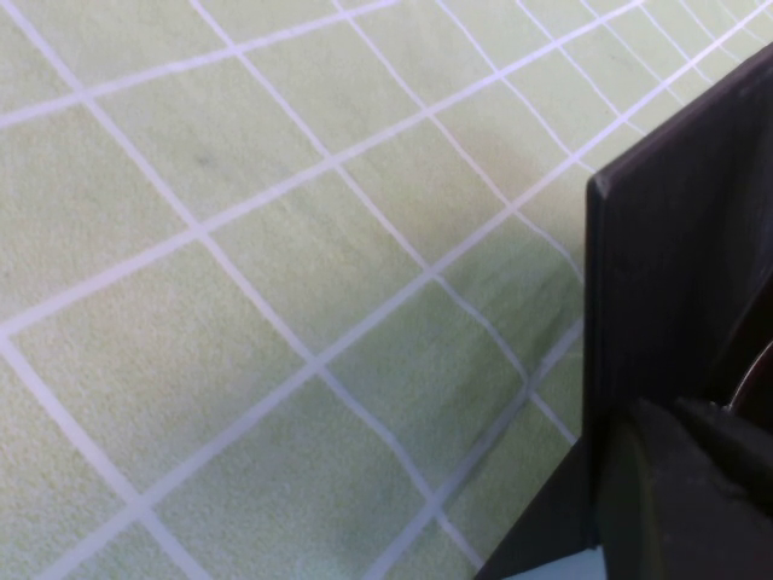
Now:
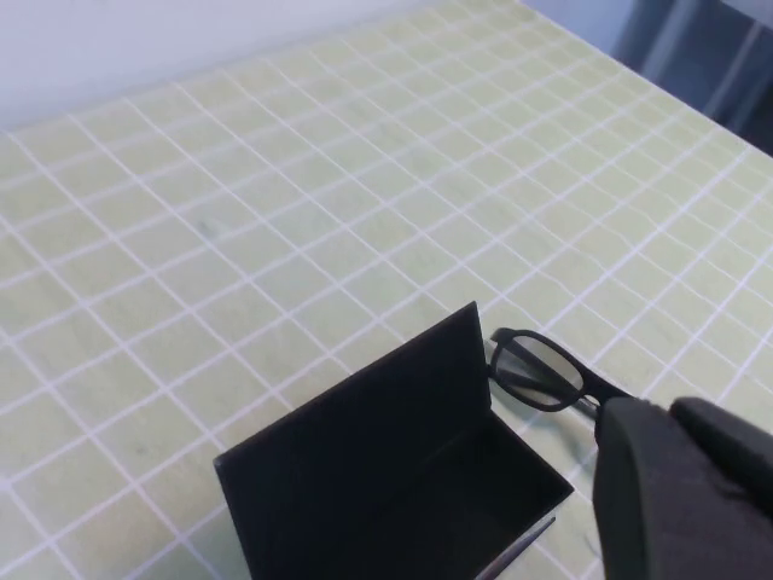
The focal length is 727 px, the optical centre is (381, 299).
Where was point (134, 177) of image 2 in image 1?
out of view
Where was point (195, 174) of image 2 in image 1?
out of view
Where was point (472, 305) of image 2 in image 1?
out of view
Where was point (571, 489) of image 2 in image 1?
out of view
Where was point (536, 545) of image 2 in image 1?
out of view
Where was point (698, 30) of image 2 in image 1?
out of view
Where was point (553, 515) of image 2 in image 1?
out of view
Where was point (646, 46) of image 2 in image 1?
out of view
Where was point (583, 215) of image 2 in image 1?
out of view
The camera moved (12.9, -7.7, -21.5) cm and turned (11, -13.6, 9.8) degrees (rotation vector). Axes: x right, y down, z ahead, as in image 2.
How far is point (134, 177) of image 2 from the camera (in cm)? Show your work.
In image 1: out of view, so can't triangulate
Estimated depth: about 56.3 cm
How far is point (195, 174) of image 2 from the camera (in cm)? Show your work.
In image 1: out of view, so can't triangulate
Estimated depth: about 57.9 cm
